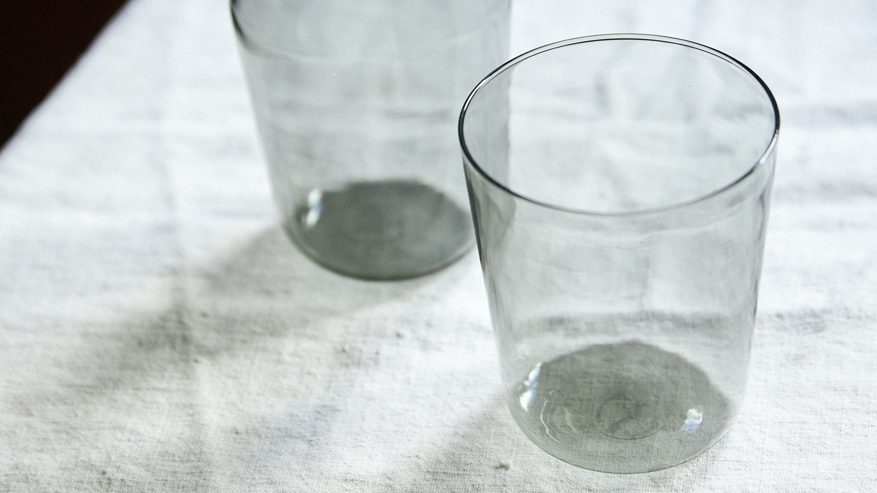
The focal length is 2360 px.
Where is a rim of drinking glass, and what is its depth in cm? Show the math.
Position in the image: (623, 39)
Edges: (459, 130), (781, 120)
Size in the image = √((781 - 459)² + (130 - 120)²) = 322 px
Real size ≈ 9.1 cm
Depth = focal length · real size / size in the image = 2360 · 9.1 / 322 = 66.7 cm
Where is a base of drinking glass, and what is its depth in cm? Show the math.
Position in the image: (620, 407)
Edges: (509, 401), (734, 414)
Size in the image = √((734 - 509)² + (414 - 401)²) = 225 px
Real size ≈ 6.0 cm
Depth = focal length · real size / size in the image = 2360 · 6.0 / 225 = 62.9 cm
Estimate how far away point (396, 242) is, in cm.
70.5
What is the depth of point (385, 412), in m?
0.649
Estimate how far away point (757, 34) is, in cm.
79.2
